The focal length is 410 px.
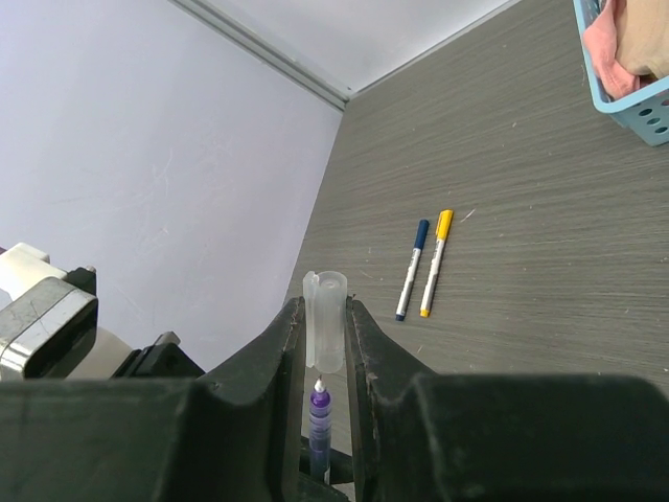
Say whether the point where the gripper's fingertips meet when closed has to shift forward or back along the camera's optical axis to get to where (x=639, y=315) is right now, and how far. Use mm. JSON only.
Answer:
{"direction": "forward", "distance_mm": 171}

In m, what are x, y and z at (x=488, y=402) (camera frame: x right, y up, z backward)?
(0.013, -0.012, -0.033)

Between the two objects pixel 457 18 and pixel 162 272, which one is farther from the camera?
pixel 162 272

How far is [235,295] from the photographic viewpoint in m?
0.845

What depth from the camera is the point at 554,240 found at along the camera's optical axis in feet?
1.315

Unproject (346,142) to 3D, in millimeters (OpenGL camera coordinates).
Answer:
(37, 238, -866)

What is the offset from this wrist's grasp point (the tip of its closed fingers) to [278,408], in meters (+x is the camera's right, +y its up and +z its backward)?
(-0.006, -0.007, 0.084)

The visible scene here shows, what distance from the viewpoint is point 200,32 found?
2.675ft

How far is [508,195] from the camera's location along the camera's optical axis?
1.530ft

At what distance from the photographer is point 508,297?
16.59 inches

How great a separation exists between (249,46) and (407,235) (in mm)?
560

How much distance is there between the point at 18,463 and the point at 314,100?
99.1cm

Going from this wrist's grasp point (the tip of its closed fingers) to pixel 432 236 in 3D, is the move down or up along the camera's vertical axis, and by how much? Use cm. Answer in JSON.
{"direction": "up", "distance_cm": 4.3}

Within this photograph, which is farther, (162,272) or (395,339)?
(162,272)

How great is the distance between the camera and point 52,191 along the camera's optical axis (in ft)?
2.241

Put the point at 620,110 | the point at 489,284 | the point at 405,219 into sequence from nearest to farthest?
the point at 620,110 < the point at 489,284 < the point at 405,219

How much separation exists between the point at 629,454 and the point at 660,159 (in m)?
0.423

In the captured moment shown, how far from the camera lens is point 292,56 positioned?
2.910 feet

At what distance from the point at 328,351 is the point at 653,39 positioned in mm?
358

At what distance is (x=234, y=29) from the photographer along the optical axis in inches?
32.78

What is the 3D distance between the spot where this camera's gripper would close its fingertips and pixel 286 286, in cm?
76.1

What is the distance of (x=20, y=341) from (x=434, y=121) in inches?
23.84

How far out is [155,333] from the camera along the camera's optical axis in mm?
763

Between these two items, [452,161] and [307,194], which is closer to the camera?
[452,161]

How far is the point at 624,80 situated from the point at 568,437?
0.390 m

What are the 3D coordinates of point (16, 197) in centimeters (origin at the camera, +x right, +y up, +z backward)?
(-50.6, 9.5, -65.7)

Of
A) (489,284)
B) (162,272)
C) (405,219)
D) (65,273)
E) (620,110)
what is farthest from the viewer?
(162,272)
